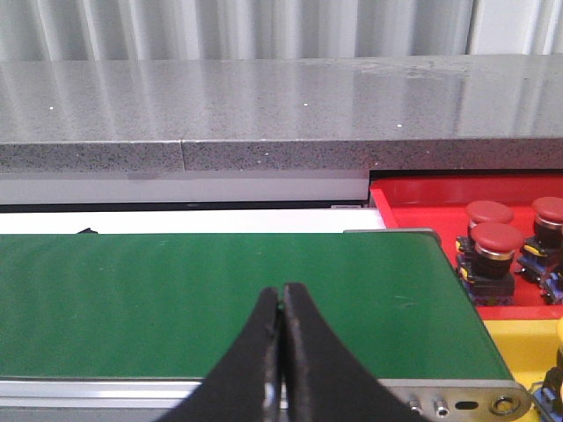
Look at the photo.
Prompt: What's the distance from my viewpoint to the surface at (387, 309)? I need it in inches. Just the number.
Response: 10.9

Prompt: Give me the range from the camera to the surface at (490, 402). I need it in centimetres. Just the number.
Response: 22.5

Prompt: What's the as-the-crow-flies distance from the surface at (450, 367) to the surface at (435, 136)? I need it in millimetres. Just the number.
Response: 318

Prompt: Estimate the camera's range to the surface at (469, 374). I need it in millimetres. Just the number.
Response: 231

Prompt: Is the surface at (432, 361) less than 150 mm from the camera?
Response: No.

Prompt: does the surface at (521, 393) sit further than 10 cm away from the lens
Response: Yes.

